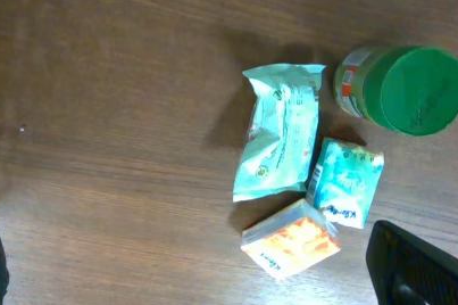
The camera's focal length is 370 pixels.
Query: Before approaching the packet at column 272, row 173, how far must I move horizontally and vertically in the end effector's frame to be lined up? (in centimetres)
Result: Right by 7.2 cm, down by 11.4 cm.
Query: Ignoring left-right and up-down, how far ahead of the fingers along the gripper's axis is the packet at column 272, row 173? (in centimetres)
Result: Approx. 19.2 cm.
